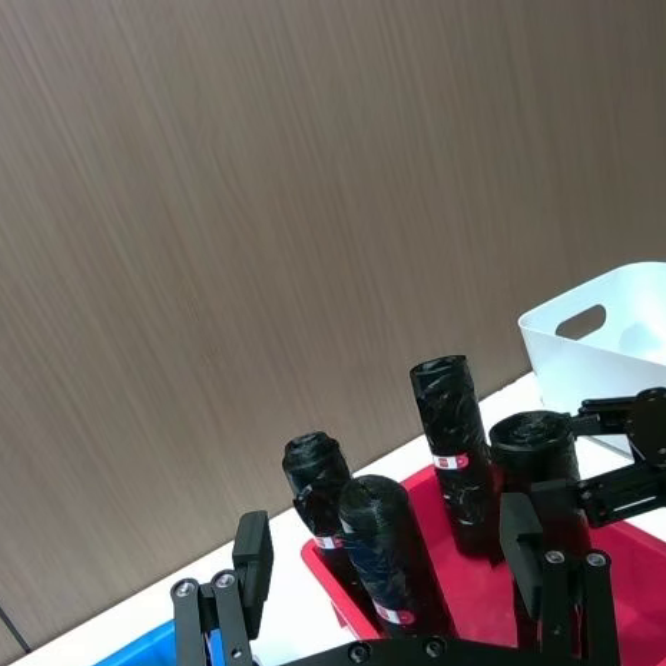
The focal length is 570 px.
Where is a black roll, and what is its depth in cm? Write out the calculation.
Pixel: (383, 537)
Edges: (358, 573), (426, 549)
Size in the image = sqrt((426 - 358)^2 + (573 - 549)^2) = 72 px
Physical size ≈ 4.1 cm
Distance = focal length * physical size / size in the image = 570 * 4.1 / 72 = 32.5 cm
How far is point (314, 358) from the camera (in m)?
0.60
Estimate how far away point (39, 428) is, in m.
0.49
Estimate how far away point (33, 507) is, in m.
0.50
